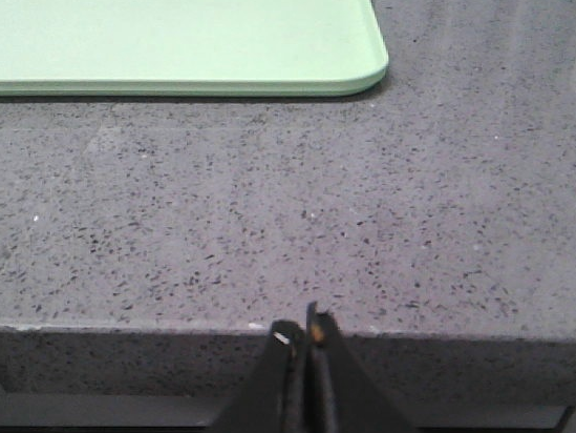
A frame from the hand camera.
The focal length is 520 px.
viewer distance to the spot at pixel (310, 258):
19.5 centimetres
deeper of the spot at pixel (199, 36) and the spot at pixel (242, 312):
the spot at pixel (199, 36)
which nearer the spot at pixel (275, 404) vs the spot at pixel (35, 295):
the spot at pixel (275, 404)
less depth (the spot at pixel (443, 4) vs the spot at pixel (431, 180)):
the spot at pixel (431, 180)
